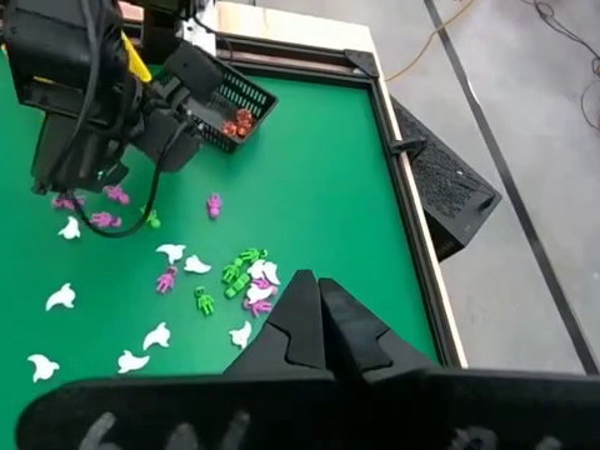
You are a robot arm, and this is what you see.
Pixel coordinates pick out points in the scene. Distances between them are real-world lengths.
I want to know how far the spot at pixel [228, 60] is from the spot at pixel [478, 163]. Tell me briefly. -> Approximately 6 ft.
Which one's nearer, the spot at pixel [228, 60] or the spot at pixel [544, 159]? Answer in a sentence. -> The spot at pixel [228, 60] is in front.
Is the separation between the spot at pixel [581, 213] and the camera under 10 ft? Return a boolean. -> true
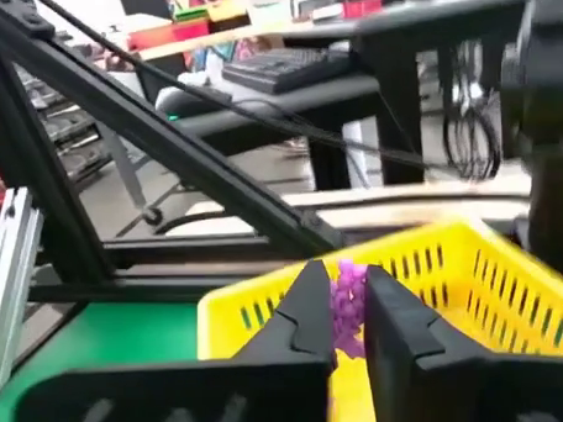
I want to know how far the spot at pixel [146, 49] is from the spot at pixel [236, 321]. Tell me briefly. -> Approximately 6 ft.
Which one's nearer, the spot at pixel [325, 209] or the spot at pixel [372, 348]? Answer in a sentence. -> The spot at pixel [372, 348] is in front.
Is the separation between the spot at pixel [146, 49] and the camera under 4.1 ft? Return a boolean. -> false
